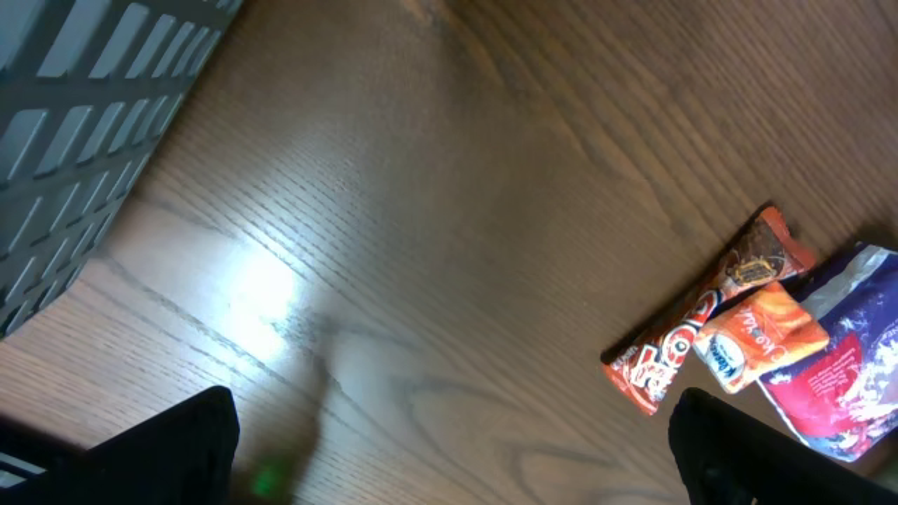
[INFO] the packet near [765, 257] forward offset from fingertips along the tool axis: 220 millimeters.
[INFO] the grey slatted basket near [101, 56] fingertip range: 144 millimeters.
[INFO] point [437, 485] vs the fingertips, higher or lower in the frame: Lower.
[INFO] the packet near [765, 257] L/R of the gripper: Right.
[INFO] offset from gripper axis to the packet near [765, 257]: Right by 225 millimeters, down by 73 millimeters.
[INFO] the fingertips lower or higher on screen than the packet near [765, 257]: Lower.
